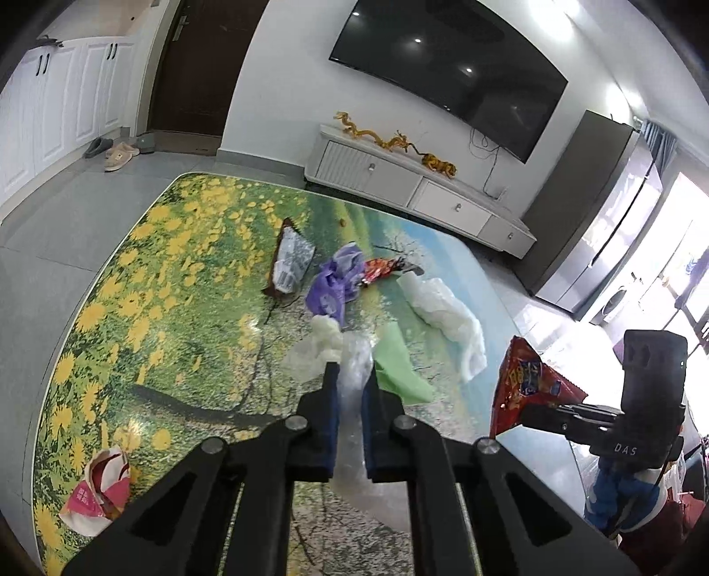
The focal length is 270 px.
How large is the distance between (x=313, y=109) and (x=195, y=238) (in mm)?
1518

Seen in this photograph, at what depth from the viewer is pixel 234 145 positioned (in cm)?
145.5

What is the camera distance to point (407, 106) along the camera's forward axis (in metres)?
1.364

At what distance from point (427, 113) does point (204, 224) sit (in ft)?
5.587

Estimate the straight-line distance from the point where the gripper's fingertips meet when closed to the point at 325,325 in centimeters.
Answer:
9.5

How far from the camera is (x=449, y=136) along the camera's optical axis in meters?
1.530

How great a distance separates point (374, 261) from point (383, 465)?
0.953ft

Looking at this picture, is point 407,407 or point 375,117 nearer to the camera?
point 407,407

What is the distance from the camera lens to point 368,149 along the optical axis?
132.2 cm

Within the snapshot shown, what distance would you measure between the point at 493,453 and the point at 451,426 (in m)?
0.190

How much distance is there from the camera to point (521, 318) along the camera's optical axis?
155.8cm

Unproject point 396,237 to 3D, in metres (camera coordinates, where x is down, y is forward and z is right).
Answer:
(-0.106, 0.456, 0.079)

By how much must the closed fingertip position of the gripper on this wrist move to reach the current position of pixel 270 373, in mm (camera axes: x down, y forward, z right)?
(25, 75, -64)

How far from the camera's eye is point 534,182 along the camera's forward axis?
5.894 feet

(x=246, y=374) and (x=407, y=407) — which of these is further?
(x=407, y=407)

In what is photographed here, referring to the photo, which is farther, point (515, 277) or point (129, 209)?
point (515, 277)

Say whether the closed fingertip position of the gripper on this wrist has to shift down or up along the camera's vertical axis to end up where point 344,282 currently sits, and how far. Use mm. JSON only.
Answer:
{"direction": "up", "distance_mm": 51}

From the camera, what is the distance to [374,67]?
3.748 ft

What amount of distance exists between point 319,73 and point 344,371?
5.692 feet

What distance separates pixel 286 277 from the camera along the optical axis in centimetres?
25.2

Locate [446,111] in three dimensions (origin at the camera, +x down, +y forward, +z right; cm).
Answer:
(-122.4, 139.6, 62.2)

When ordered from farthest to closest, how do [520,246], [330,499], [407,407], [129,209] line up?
[520,246], [129,209], [407,407], [330,499]

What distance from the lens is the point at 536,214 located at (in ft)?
6.196

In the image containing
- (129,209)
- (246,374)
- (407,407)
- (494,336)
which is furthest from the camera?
(129,209)

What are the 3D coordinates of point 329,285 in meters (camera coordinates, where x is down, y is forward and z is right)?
(-0.013, 0.259, -0.020)

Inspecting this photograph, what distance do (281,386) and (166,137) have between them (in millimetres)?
2437

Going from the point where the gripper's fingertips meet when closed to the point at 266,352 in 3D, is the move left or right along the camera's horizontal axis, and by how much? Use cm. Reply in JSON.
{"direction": "left", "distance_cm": 7.1}
